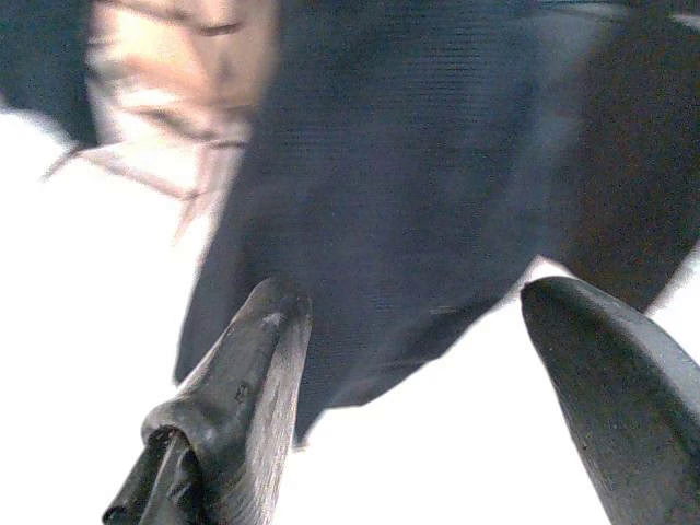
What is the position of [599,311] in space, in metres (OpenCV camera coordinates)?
(0.046, 0.010, 0.082)

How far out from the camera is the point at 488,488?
768 mm

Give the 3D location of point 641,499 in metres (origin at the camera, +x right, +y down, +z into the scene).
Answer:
(0.044, 0.037, 0.067)

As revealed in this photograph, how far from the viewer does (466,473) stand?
0.776 m

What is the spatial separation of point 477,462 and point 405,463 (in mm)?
131

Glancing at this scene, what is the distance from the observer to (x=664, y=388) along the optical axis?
0.063 m

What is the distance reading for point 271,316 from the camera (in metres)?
0.076

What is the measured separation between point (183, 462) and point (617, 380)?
6.6 centimetres

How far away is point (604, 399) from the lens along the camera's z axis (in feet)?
0.244

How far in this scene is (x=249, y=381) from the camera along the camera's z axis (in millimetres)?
63

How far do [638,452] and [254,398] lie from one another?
0.059 m

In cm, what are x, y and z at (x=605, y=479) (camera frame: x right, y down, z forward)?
(4.6, 4.1, 8.1)

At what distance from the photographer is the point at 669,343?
75 millimetres

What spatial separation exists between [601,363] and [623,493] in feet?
0.072

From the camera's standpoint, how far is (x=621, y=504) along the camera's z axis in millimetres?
76

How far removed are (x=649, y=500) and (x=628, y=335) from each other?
2.4 cm

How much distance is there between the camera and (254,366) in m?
0.065
